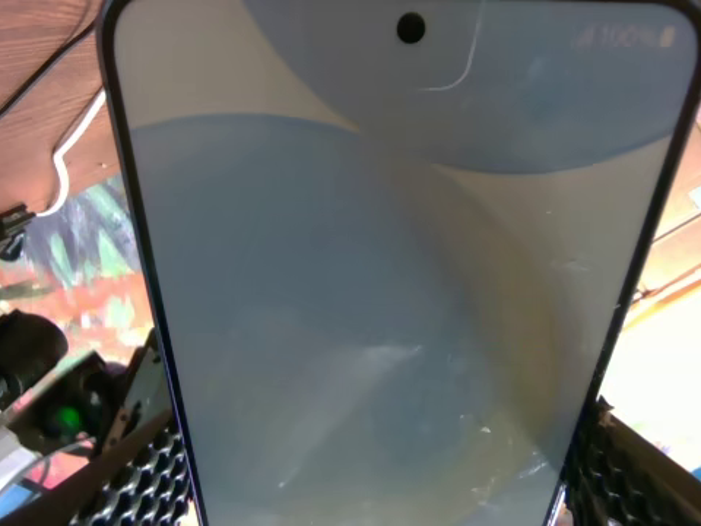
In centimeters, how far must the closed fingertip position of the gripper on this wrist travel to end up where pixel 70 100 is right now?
46.8

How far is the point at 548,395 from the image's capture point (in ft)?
0.259

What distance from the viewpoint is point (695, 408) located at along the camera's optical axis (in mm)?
1001

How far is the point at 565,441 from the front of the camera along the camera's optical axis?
0.084 metres

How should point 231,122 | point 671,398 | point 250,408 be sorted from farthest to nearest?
point 671,398, point 250,408, point 231,122

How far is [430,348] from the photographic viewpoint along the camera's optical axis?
75mm

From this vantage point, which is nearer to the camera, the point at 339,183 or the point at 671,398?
the point at 339,183

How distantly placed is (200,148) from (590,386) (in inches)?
2.81

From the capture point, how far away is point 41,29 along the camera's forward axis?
31.6 centimetres

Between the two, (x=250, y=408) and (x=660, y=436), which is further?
(x=660, y=436)

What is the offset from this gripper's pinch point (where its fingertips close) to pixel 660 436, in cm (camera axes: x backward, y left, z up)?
(-95.2, -70.1, -35.8)

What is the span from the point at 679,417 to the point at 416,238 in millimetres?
1238

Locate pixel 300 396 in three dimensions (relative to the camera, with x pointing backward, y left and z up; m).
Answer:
(-0.080, 0.008, -0.023)

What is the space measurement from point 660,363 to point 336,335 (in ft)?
3.721

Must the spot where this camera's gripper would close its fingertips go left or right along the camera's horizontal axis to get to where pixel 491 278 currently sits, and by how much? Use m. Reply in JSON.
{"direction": "right", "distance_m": 0.020}

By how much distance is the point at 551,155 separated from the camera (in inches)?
2.38

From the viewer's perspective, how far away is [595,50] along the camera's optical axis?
2.16 inches

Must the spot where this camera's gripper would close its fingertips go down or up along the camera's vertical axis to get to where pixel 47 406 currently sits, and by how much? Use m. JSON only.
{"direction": "down", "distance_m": 0.102}

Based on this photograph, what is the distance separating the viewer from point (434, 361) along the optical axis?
0.076 meters

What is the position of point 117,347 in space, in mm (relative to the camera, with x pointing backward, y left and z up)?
(-1184, 576, -208)

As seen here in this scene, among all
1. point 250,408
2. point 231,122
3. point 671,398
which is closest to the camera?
point 231,122

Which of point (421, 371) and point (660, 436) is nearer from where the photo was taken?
point (421, 371)

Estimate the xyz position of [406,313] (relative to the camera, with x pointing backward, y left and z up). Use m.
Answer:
(-0.073, -0.009, -0.008)

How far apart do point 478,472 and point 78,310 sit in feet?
4.159

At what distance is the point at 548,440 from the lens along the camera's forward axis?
8.3 cm

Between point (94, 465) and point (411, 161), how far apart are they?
2.42 inches

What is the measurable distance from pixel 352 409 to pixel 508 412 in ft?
0.088
